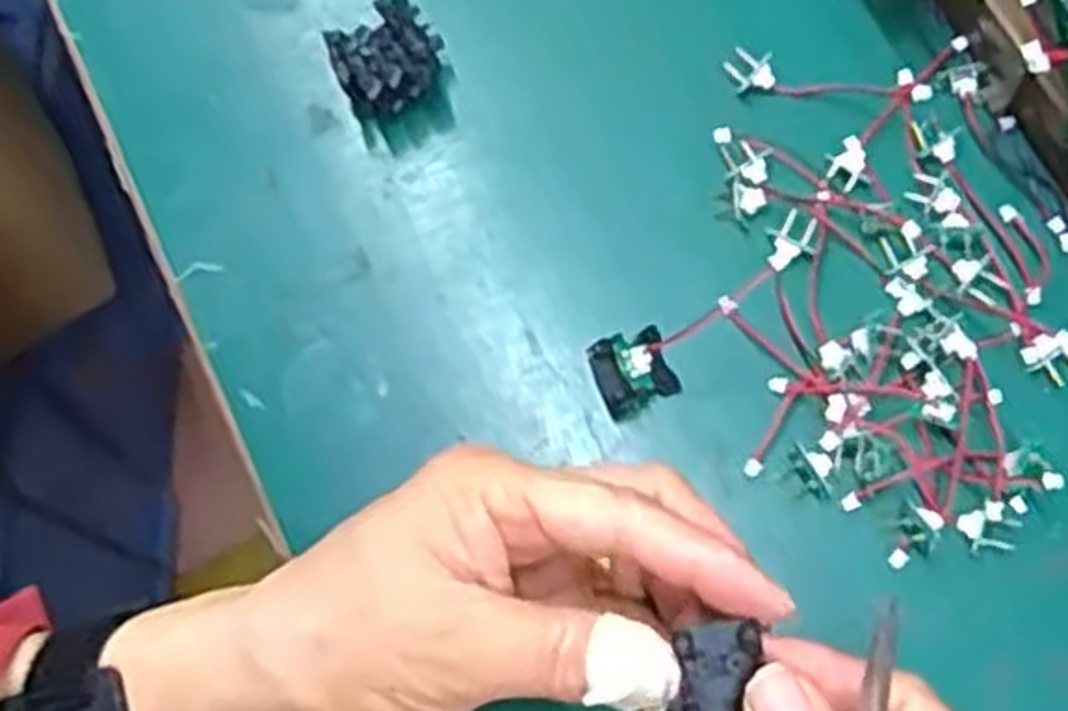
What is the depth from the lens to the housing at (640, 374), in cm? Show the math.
Edge pixels: (611, 335), (644, 412)
True size across the view ≈ 2.5 cm
Size in pixels = √((644 − 611)² + (412 − 335)²) = 84 px
Focal length ≈ 1250 px
Depth = focal length × true size ÷ size in pixels = 1250 × 2.5 ÷ 84 = 37.2 cm
